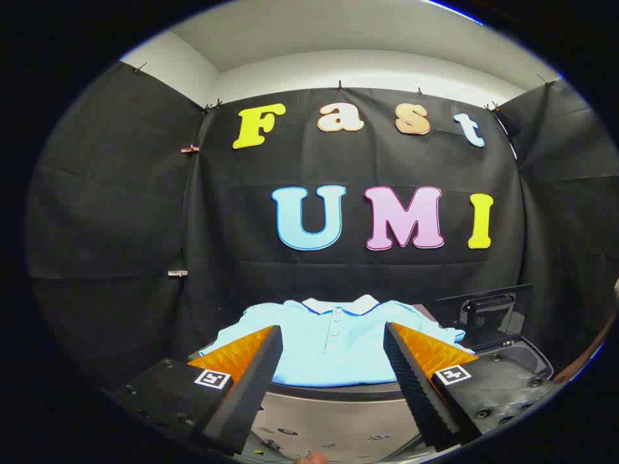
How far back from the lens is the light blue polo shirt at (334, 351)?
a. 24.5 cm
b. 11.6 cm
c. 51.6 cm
a.

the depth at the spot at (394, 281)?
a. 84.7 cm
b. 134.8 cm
a.

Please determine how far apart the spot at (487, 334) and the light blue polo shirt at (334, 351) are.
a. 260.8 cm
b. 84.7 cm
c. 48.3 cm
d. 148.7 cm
c.

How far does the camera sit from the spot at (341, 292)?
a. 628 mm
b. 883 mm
b.

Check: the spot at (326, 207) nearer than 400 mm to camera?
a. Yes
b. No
b.

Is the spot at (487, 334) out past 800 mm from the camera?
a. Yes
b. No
b.

